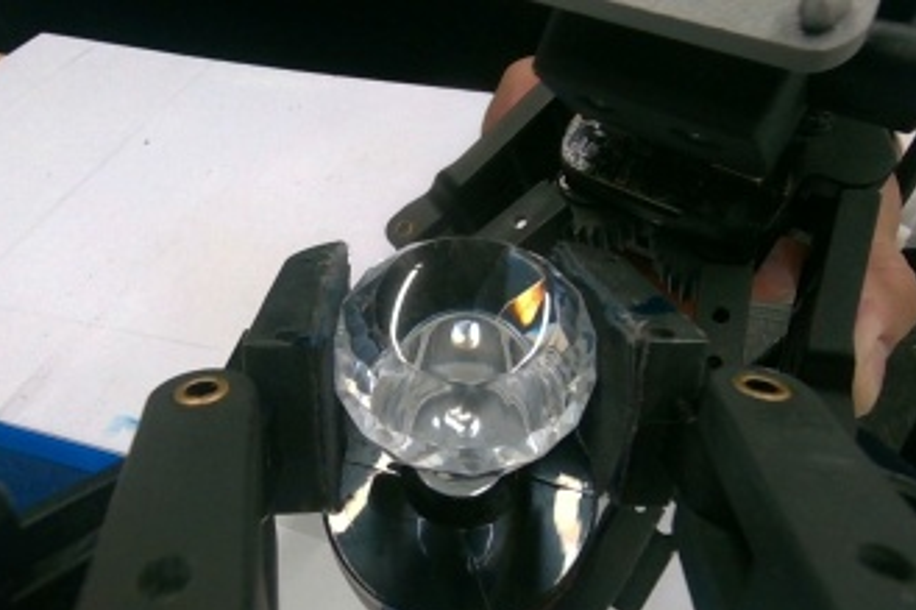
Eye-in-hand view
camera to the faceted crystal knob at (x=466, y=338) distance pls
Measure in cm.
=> 8.8cm
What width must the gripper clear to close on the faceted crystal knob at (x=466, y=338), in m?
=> 0.037m
